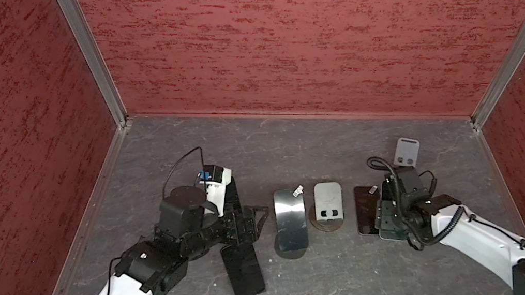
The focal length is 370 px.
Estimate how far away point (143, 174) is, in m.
1.090
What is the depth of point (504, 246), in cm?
52.0
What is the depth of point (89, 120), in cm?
108.0
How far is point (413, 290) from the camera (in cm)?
88.4
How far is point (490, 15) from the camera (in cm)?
98.6
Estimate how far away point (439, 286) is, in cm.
89.0
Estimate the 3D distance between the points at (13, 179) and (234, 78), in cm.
61.8
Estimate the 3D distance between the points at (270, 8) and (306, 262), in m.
0.650
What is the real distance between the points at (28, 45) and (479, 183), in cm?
119.9
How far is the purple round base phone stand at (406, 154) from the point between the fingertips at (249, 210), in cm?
50.2
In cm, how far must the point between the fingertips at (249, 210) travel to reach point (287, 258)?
22.2
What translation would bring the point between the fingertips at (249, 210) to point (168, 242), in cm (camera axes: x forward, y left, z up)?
-19.6, 10.7, -1.9
